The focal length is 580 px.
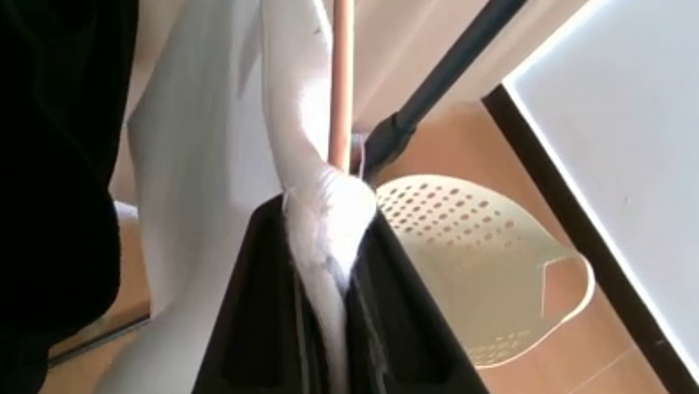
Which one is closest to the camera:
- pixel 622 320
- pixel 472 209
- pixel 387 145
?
pixel 387 145

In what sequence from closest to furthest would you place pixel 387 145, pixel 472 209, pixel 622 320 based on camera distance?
pixel 387 145
pixel 472 209
pixel 622 320

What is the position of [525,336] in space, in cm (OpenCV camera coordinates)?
(32.5, 26.4, 110.9)

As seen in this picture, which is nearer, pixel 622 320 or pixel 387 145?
pixel 387 145

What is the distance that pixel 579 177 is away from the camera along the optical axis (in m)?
1.590

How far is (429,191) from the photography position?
4.003ft

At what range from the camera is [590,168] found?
1.556 metres

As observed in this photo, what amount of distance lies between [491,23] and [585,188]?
127.1cm

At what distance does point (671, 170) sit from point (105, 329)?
129.2 cm

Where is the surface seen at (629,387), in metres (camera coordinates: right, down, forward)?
(0.702, 0.486, 1.516)

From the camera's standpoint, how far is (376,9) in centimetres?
83.3

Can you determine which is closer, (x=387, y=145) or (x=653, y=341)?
(x=387, y=145)

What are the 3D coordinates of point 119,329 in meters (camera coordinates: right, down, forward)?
(-0.485, 0.277, 1.133)

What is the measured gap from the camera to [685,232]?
4.588ft

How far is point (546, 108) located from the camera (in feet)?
5.249

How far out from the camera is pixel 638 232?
1.499 meters

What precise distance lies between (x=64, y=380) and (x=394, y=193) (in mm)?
763

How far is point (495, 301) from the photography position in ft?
4.156

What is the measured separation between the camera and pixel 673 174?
1382mm

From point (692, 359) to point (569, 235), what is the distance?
0.408m

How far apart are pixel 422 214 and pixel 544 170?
0.533 m

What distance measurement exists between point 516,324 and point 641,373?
1.944ft
